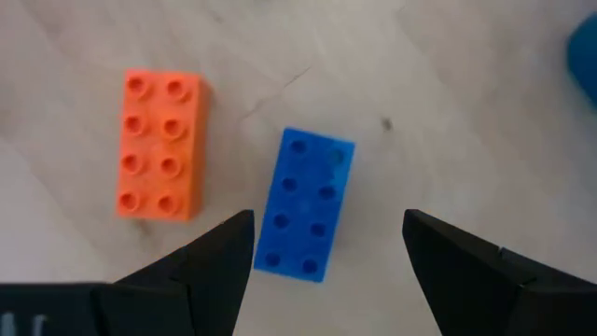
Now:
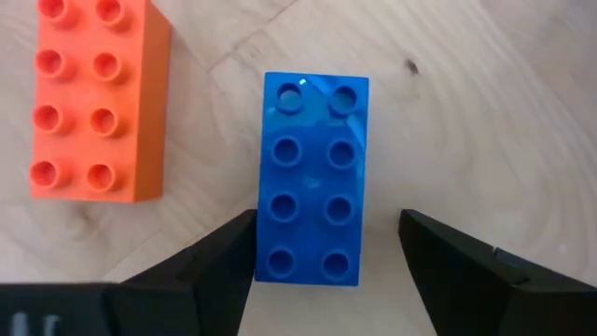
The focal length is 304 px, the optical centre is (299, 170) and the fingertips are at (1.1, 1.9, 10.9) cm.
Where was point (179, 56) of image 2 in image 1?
[216, 110]
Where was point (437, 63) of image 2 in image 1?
[406, 122]
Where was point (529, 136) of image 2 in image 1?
[469, 174]
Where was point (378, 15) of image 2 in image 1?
[364, 87]
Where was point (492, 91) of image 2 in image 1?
[444, 142]
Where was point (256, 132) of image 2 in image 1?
[270, 166]
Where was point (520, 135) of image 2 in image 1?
[462, 173]
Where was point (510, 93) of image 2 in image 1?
[456, 144]
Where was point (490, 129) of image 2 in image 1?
[441, 168]
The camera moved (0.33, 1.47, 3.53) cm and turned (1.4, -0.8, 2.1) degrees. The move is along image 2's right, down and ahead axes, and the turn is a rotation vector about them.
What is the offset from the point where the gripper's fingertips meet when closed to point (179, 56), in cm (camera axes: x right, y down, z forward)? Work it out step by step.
Match in image 1: (216, 110)
Lens distortion: small
With the camera's turn undone = (216, 110) rotated by (-1.4, 0.8, -2.1) degrees = (219, 121)
Parallax in y = 121 - 56 = 65 px
Pixels from centre = 121 - 170 = -49 px
Depth = (focal length · move down - pixels from centre · move ahead) / parallax = (304 · 1.47 - (-49) · 3.53) / 65 = (446.88 - (-172.97)) / 65 = 619.85 / 65 = 9.5 cm
Right of the camera = (x - centre x) · depth / focal length = (179 - 299) · 9.5 / 304 = -3.8 cm
Down from the camera = (y - centre y) · depth / focal length = (56 - 170) · 9.5 / 304 = -3.6 cm
Offset = (right, down, depth) - fingertips = (-3.8, -3.6, 9.5) - (1.1, 1.9, 10.9) = (-4.9, -5.5, -1.4) cm
Between the fingers? no
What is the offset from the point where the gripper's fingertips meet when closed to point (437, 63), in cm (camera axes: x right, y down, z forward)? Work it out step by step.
Match in image 1: (406, 122)
Lens distortion: small
With the camera's turn undone = (406, 122) rotated by (-1.4, 0.8, -2.1) degrees = (409, 125)
Parallax in y = 125 - 63 = 62 px
Pixels from centre = 125 - 170 = -45 px
Depth = (focal length · move down - pixels from centre · move ahead) / parallax = (304 · 1.47 - (-45) · 3.53) / 62 = (446.88 - (-158.85)) / 62 = 605.73 / 62 = 9.8 cm
Right of the camera = (x - centre x) · depth / focal length = (437 - 299) · 9.8 / 304 = 4.4 cm
Down from the camera = (y - centre y) · depth / focal length = (63 - 170) · 9.8 / 304 = -3.4 cm
Offset = (right, down, depth) - fingertips = (4.4, -3.4, 9.8) - (1.1, 1.9, 10.9) = (3.3, -5.3, -1.1) cm
Between the fingers? no
